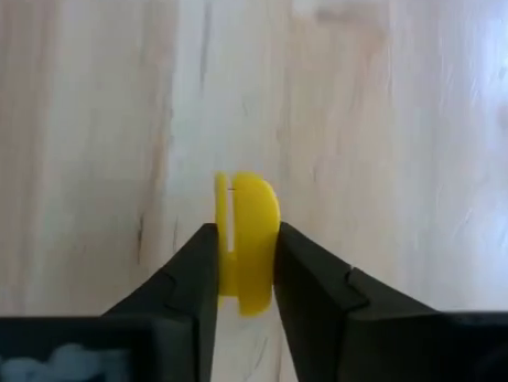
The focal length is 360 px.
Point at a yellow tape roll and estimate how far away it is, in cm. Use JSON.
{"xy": [246, 244], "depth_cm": 9.9}
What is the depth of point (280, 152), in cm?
13.8
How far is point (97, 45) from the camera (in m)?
0.134
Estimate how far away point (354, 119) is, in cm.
14.3
